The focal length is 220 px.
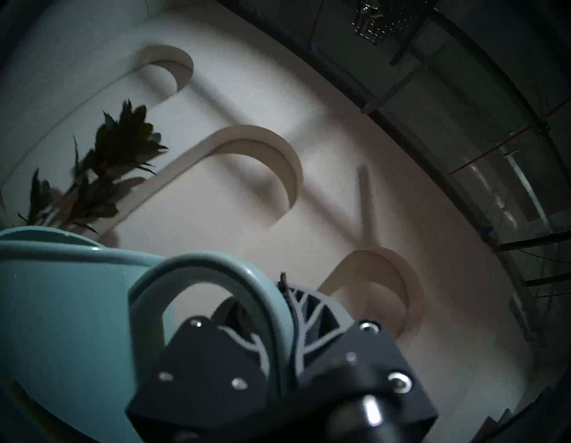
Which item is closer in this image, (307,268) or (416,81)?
(307,268)

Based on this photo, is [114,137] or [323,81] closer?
[114,137]

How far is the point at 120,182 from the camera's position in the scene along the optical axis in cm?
130.3

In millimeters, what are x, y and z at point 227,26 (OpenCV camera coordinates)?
(-577, -2021, 1956)

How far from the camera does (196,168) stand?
5.424 ft

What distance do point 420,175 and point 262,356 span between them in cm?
219.6

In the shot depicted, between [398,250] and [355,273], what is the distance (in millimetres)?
365

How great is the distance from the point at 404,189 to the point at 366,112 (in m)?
0.777

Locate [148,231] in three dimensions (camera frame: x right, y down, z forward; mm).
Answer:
(-944, 81, 1460)

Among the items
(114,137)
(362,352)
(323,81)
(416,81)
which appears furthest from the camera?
(416,81)

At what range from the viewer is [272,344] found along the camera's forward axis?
0.258 ft

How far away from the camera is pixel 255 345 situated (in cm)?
7.4

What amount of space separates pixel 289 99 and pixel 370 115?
778mm

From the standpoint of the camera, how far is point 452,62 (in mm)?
2118

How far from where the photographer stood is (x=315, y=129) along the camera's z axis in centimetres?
175.0

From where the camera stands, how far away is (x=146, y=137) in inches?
46.57

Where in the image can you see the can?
[61, 309]

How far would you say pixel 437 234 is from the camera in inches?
66.54
